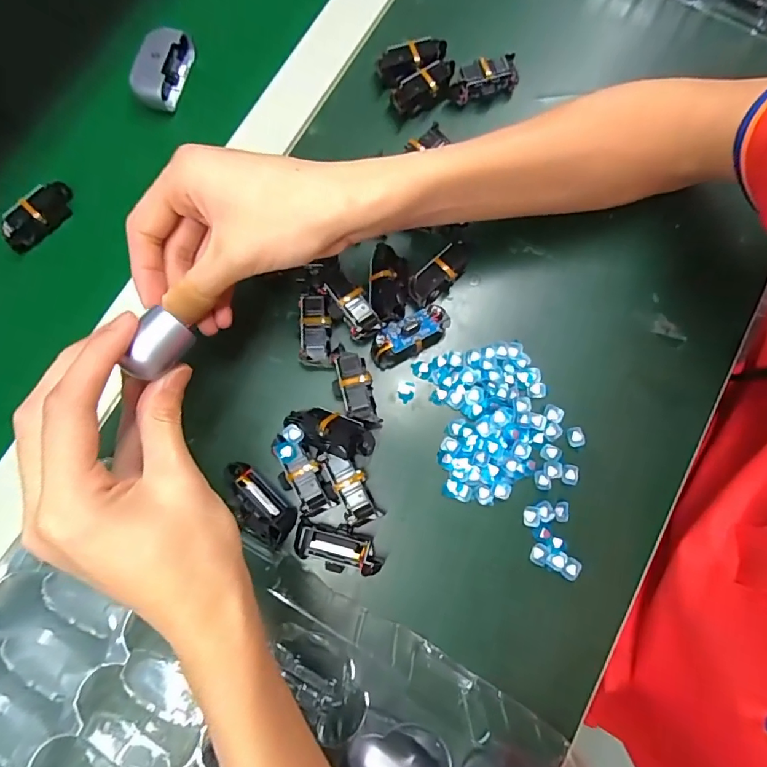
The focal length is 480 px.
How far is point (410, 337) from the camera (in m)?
0.305
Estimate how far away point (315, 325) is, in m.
0.309
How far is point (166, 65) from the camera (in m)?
0.343
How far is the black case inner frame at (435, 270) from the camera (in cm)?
32.6
